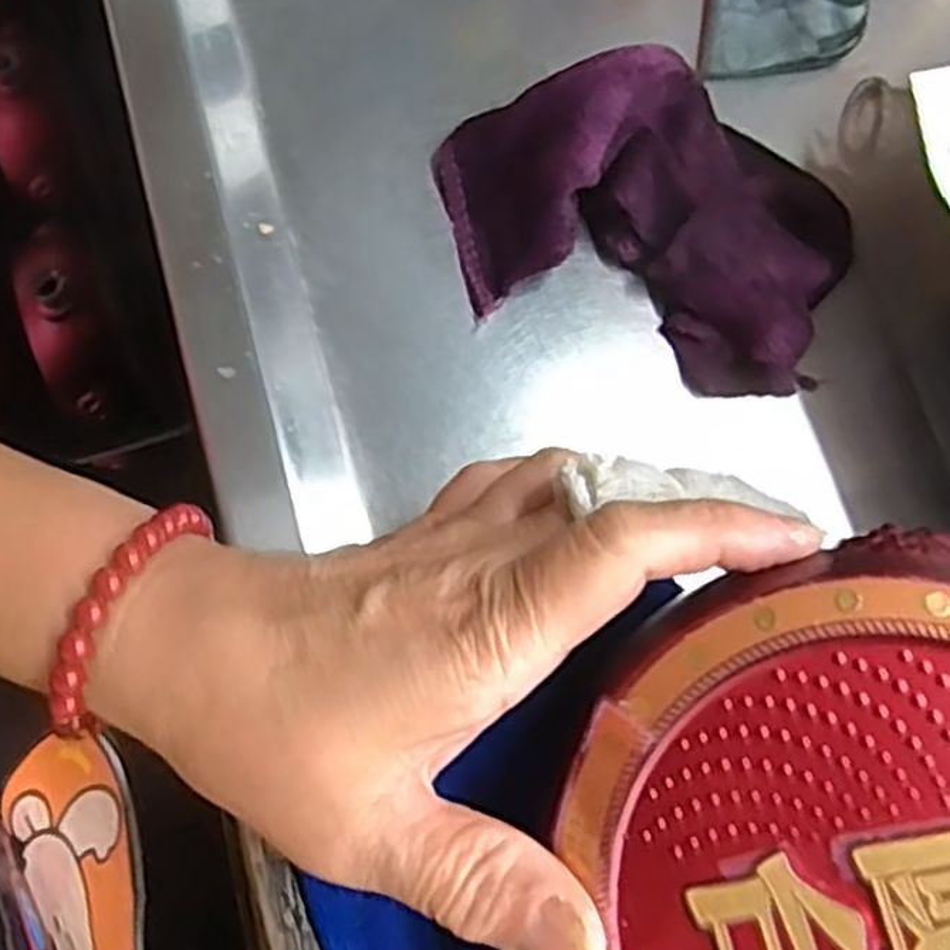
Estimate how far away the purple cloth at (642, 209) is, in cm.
32.9
